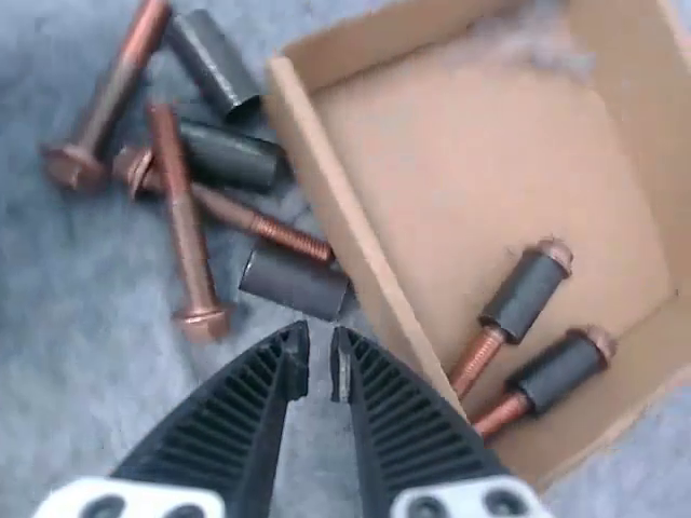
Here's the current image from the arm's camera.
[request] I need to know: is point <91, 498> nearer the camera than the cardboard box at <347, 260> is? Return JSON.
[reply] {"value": true}
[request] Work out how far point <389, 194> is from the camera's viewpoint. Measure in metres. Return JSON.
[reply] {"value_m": 0.204}
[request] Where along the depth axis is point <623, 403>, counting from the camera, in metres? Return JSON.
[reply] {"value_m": 0.184}
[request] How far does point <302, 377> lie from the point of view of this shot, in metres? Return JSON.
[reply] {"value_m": 0.118}
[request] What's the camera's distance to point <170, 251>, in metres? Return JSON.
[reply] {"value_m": 0.170}
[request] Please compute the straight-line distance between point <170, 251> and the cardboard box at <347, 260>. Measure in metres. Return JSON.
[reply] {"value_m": 0.062}
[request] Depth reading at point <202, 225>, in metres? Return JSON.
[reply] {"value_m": 0.167}
